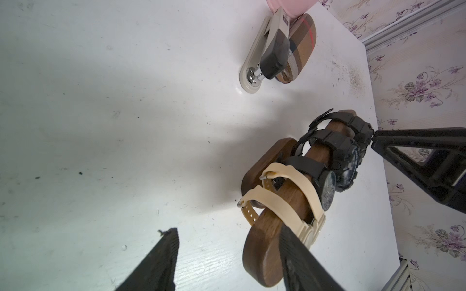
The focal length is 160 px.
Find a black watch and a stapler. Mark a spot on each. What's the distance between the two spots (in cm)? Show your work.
Black watch: pixel (343, 146), depth ≈ 18.0 cm
Stapler: pixel (266, 61), depth ≈ 20.5 cm
Offset in the image plane ≈ 12.8 cm
Depth offset = 20.5 - 18.0 = 2.5 cm
Straight-line distance = √(offset in the image plane² + depth offset²) = √(12.8² + 2.5²) = 13.0 cm
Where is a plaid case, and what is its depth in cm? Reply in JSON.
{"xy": [303, 28], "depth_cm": 28.5}
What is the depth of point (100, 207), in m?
0.14
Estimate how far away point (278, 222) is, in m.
0.13
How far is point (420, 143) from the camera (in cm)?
17.9
